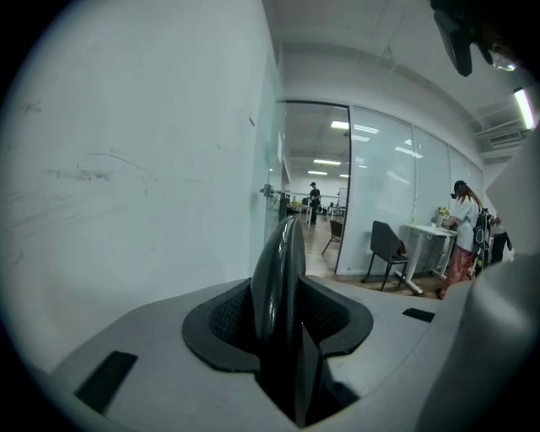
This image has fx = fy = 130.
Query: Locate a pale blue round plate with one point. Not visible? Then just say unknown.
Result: unknown
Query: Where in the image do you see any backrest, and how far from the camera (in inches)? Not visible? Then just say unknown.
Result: <386, 240>, 44.3 inches
